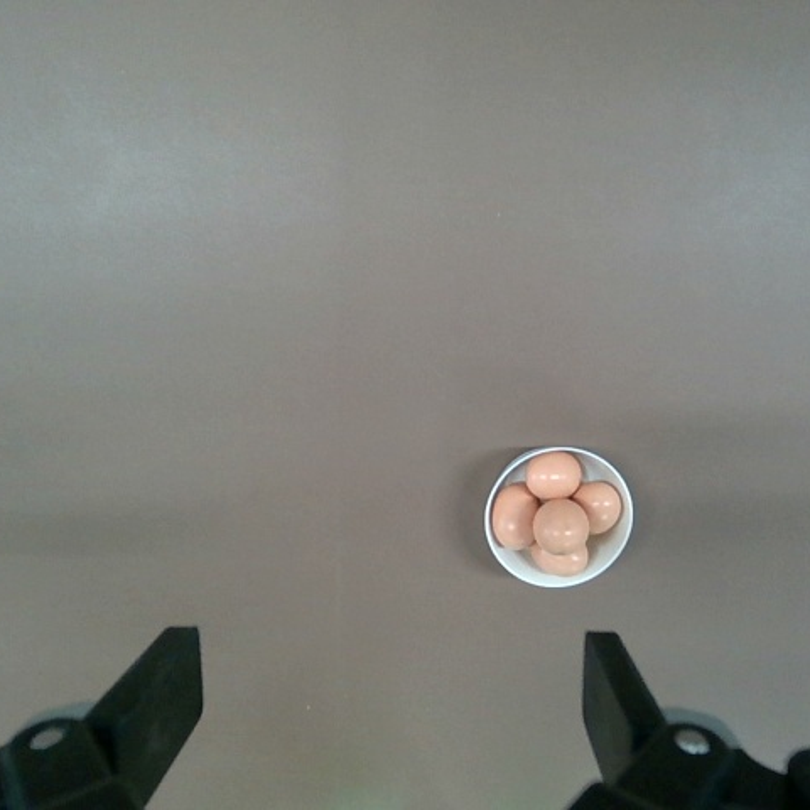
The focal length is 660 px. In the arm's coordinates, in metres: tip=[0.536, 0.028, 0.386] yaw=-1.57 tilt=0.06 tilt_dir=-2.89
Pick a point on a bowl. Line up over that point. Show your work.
Bowl: pixel (608, 544)
Spot straight below the gripper: (416, 397)
Offset right in the image ≈ 0.156 m
Offset up in the image ≈ -0.119 m
Image right, in the arm's axes = (cos(yaw), sin(yaw)) = (cos(-1.57), sin(-1.57)) = (0.001, -1.000)
Image up, in the arm's axes = (-sin(yaw), cos(yaw)) = (1.000, 0.001)
Move = offset right * image right + offset up * image up = 0.156 * (0.001, -1.000) + (-0.119) * (1.000, 0.001) = (-0.119, -0.156) m
New position = tip + move = (0.536, 0.028) + (-0.119, -0.156) = (0.417, -0.128) m
Distance to move = sqrt((-0.119)^2 + (-0.156)^2) = 0.196 m
Lined up already (within 0.02 m)? 0.196 >= 0.02, so no
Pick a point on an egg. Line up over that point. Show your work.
Egg: pixel (556, 473)
Spot straight below the gripper: (416, 397)
Offset right in the image ≈ 0.109 m
Offset up in the image ≈ -0.055 m
Image right, in the arm's axes = (cos(yaw), sin(yaw)) = (cos(-1.57), sin(-1.57)) = (0.001, -1.000)
Image up, in the arm's axes = (-sin(yaw), cos(yaw)) = (1.000, 0.001)
Move = offset right * image right + offset up * image up = 0.109 * (0.001, -1.000) + (-0.055) * (1.000, 0.001) = (-0.055, -0.109) m
New position = tip + move = (0.536, 0.028) + (-0.055, -0.109) = (0.481, -0.081) m
Distance to move = sqrt((-0.055)^2 + (-0.109)^2) = 0.122 m
Lined up already (within 0.02 m)? 0.122 >= 0.02, so no
